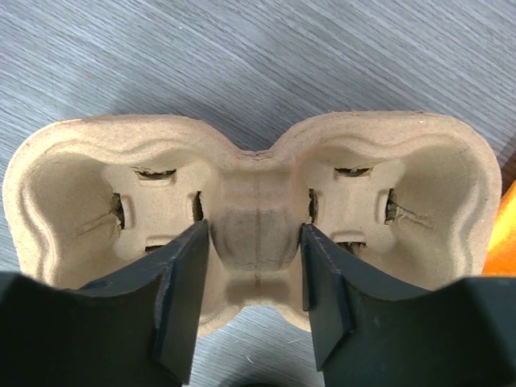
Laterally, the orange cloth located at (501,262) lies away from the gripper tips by 6 in to the right.
